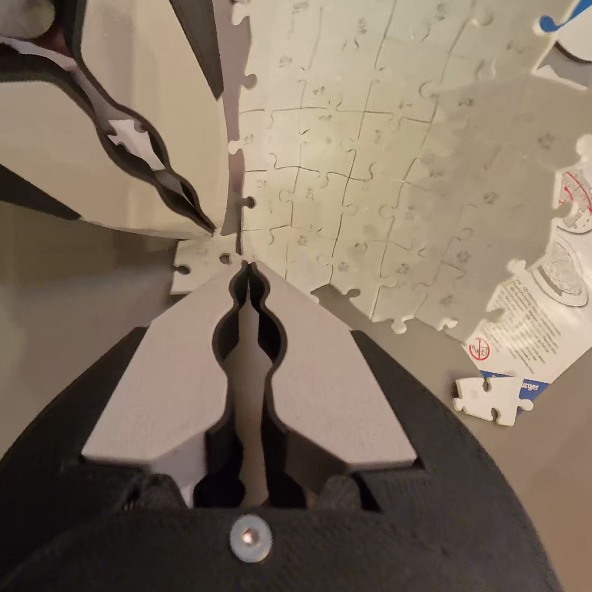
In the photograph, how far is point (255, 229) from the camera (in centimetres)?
15.9

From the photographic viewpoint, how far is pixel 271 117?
137 mm

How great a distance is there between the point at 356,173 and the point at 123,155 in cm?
8.9

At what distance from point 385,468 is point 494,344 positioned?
0.529 ft

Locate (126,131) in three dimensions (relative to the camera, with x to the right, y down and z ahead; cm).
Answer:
(-7.7, -7.4, 14.9)

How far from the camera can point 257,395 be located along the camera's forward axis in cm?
14.8

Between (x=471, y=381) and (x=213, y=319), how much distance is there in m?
0.147

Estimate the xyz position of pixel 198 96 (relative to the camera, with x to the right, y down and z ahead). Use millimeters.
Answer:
(-30, -60, 102)

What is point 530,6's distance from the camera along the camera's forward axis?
0.097 metres

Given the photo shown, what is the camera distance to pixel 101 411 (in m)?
0.067

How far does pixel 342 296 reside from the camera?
17.4 cm

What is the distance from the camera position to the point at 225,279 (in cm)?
11.5

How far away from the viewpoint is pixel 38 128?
83mm

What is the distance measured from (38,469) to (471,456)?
0.079m

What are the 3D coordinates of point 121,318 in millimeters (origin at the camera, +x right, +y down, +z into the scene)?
(-71, 9, 133)

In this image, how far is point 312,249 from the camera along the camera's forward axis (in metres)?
0.162
